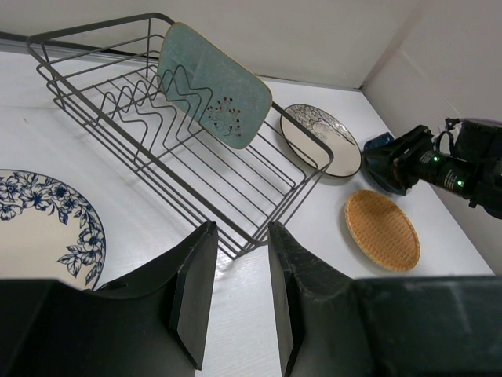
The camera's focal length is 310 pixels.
Operator: Actual length of the green plate at pixel column 216, row 94, please.
Options: 140 millimetres | 93 millimetres | 211 millimetres | 317 millimetres
Robot: 211 millimetres
Operator: What is the depth value of the patterned plate at pixel column 43, row 220?
Options: 119 millimetres | 677 millimetres | 379 millimetres | 212 millimetres
Robot: 379 millimetres
